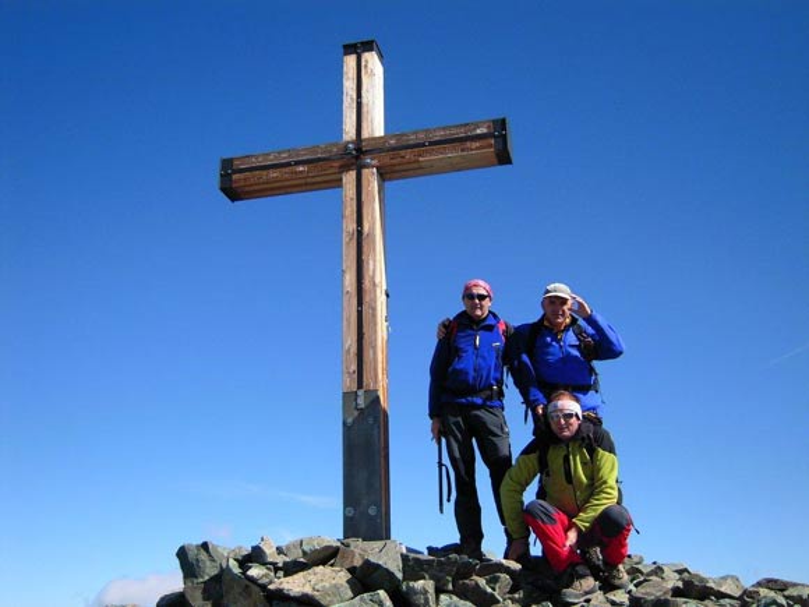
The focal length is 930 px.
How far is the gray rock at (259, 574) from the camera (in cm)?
734.4
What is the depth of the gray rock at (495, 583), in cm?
726.6
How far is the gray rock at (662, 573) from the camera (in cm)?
796.1
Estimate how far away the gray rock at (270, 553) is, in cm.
765.6
